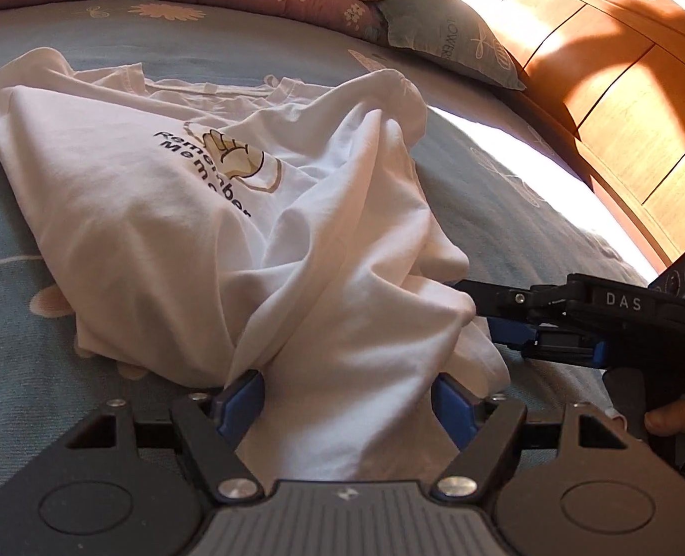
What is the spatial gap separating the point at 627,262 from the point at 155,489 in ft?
2.34

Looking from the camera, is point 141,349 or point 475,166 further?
point 475,166

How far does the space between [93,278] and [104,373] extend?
42 millimetres

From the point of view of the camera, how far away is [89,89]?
23.3cm

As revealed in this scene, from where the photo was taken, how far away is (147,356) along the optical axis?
0.440ft

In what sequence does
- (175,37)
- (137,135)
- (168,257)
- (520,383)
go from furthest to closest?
(175,37)
(520,383)
(137,135)
(168,257)

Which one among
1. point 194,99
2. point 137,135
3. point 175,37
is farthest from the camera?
point 175,37

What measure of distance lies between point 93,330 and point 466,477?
0.486 feet

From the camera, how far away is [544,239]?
0.40 meters

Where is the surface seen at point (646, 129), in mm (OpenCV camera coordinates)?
(694, -352, 593)

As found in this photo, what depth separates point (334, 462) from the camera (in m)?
0.13

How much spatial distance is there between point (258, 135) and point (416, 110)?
0.16 meters

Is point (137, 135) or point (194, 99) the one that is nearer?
point (137, 135)

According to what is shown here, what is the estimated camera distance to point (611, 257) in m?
0.48

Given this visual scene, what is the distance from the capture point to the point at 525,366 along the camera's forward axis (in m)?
0.24

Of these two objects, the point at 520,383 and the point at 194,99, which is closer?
the point at 520,383

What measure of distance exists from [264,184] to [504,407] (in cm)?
20.1

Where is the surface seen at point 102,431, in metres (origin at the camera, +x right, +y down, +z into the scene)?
(-0.061, 0.038, 0.074)

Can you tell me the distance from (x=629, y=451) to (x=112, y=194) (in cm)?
19.2

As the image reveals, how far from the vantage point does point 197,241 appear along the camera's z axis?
13.2 cm

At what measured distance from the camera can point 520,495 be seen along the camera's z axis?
0.175ft

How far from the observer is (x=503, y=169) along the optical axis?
0.51 m

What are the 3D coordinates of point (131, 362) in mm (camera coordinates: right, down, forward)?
(-91, 36, 140)
